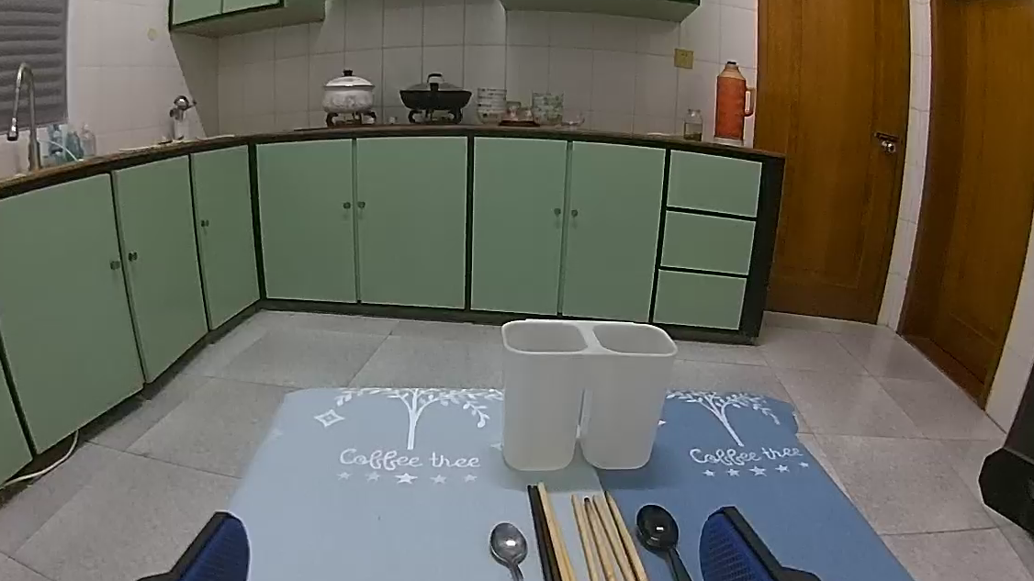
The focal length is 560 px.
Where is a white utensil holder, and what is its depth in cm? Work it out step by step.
Position in the image: (593, 379)
Edge pixels: (504, 396), (665, 396)
Apparent size = 665 − 504 = 161 px
Real size ≈ 14.4 cm
Depth = focal length × real size ÷ apparent size = 560 × 14.4 ÷ 161 = 50.1 cm
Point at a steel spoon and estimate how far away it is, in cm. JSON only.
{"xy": [507, 541], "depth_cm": 41.5}
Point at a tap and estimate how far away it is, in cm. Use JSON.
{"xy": [27, 72], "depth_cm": 123.9}
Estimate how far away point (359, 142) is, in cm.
207.5
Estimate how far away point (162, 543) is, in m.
1.05
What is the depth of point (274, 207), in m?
2.24
